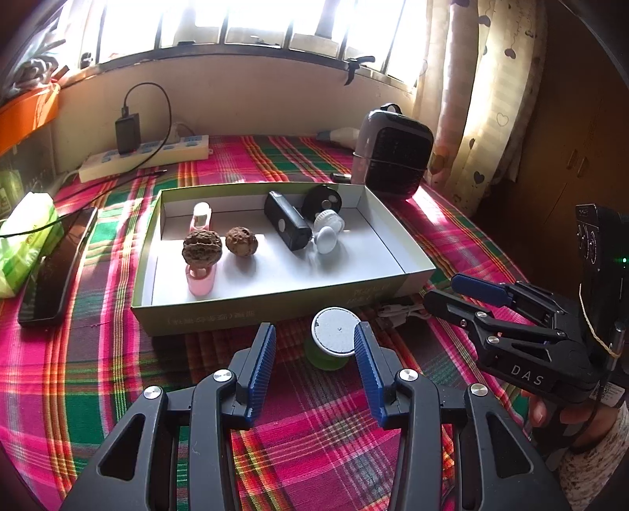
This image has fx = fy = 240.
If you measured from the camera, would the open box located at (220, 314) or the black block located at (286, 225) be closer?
the open box
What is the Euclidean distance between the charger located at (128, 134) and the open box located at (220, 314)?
376 millimeters
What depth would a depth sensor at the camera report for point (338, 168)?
418 millimeters
